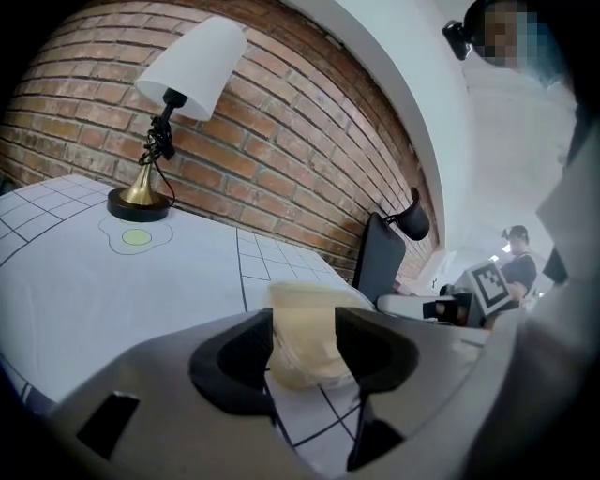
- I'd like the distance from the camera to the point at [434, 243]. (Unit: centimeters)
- 156.8 cm.
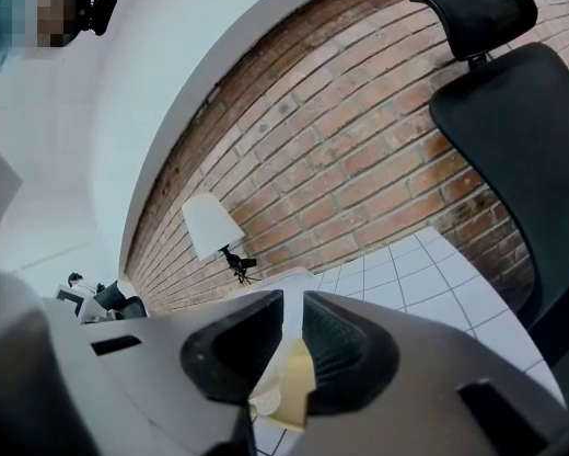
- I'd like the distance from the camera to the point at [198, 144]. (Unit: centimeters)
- 55.6 cm.
